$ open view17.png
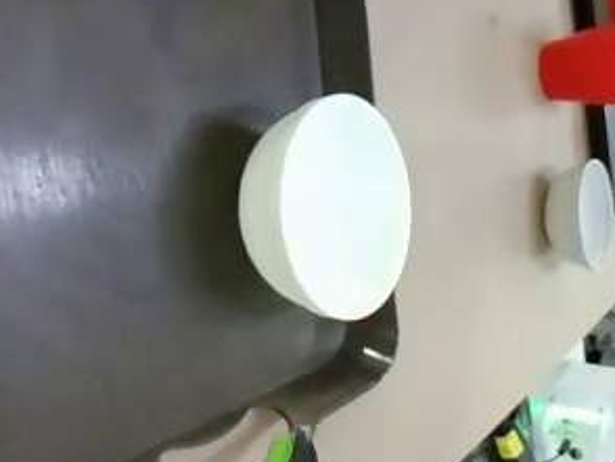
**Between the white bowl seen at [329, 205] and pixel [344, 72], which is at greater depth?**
Pixel [344, 72]

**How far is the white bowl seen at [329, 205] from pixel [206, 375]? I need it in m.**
0.109 m

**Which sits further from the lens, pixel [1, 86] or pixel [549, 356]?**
Pixel [549, 356]

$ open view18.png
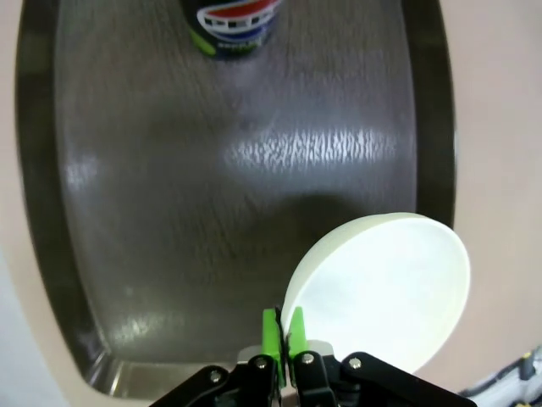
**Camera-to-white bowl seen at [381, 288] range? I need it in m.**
0.156 m

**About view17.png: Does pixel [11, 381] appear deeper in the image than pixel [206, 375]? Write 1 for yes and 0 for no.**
0

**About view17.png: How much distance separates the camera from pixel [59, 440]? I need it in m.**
0.318 m

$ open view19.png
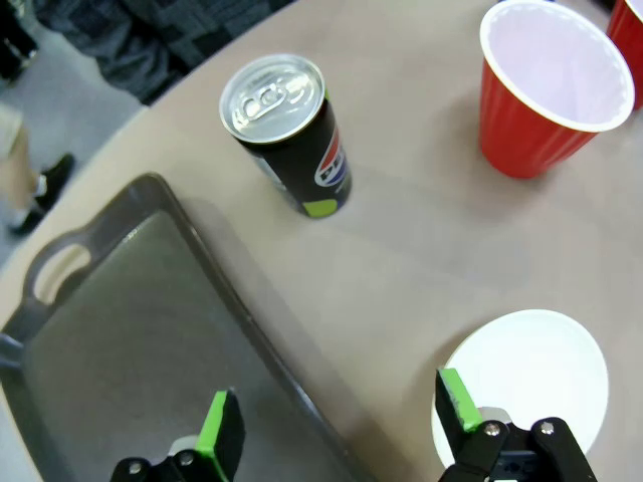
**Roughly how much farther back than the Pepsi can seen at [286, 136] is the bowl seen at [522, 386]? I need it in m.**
0.055 m

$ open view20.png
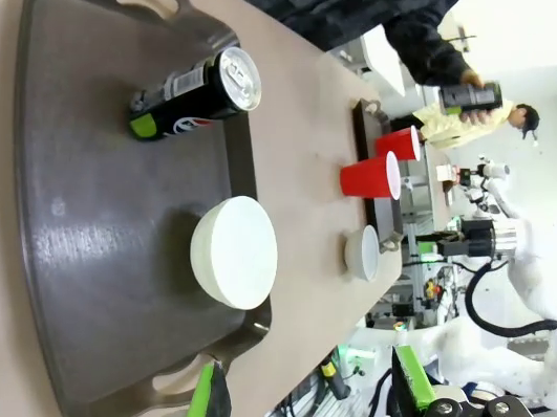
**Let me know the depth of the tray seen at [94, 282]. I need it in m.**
0.290 m

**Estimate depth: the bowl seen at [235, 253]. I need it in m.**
0.368 m

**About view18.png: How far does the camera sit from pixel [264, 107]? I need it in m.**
0.179 m

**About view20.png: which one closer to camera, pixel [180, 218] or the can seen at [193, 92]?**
The can seen at [193, 92]

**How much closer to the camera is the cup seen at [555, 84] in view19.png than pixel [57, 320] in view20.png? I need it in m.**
0.059 m

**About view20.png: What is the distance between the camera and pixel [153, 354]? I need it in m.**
0.332 m

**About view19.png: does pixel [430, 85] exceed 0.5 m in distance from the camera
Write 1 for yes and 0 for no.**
0

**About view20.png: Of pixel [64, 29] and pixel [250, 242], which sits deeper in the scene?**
Pixel [250, 242]

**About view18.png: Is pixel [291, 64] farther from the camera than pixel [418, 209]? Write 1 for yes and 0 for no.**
0

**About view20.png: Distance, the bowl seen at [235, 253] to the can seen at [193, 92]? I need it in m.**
0.160 m

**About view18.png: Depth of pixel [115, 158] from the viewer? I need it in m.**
0.167 m

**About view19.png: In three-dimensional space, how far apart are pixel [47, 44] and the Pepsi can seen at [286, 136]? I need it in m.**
2.254 m

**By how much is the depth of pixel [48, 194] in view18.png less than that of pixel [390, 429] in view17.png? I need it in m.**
0.343 m

